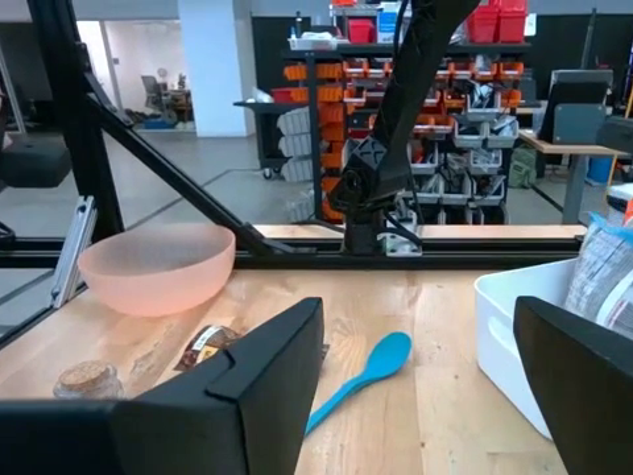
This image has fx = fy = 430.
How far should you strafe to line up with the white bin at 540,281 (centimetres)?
Right 14.7 cm.
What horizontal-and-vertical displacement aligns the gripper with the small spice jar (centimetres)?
Left 21.6 cm and down 14.4 cm.
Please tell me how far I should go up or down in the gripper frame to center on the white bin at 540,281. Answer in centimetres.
Down 12.7 cm.
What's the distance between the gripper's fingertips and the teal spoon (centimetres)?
30.7 cm.
